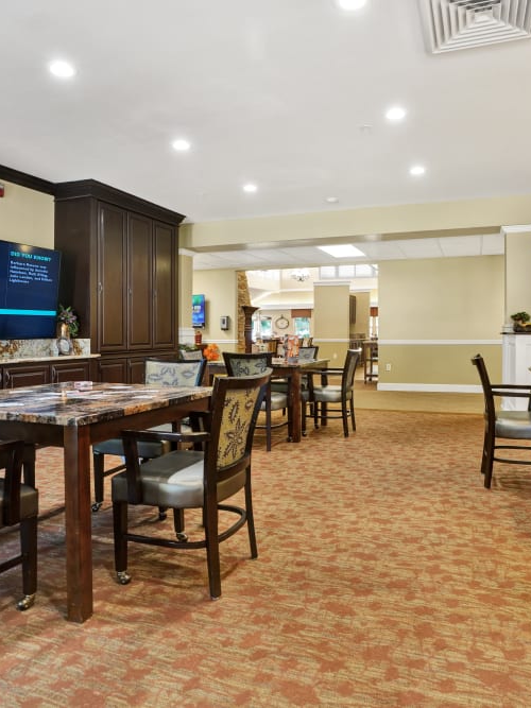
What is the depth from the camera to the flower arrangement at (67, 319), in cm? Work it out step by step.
Edge pixels: (63, 304), (73, 337)
True span across the view ≈ 38.6 cm
Apparent span = sqrt((73 - 63)^2 + (337 - 304)^2) = 34 px
Focal length ≈ 510 px
Depth = focal length * true span / apparent span = 510 * 38.6 / 34 = 579.0 cm
